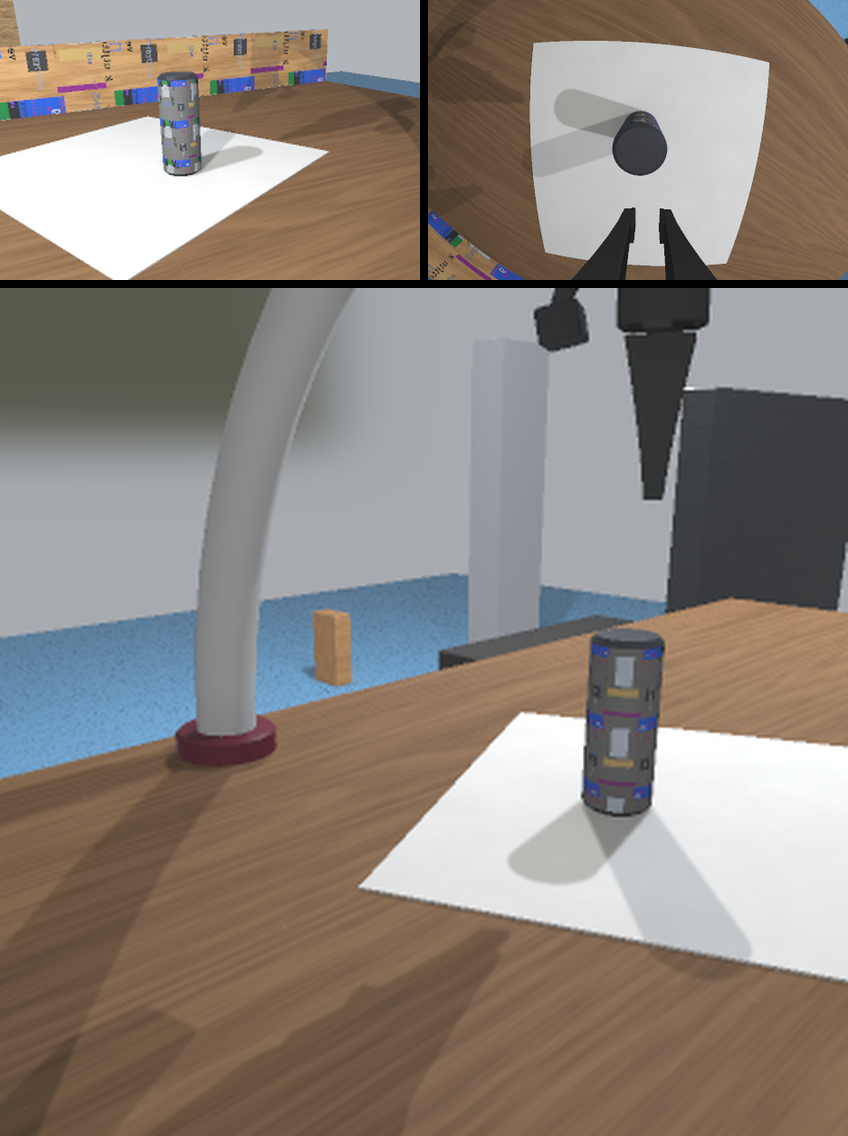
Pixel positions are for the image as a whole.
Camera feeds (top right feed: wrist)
how far from the can are the gripper tips right now
97 millimetres
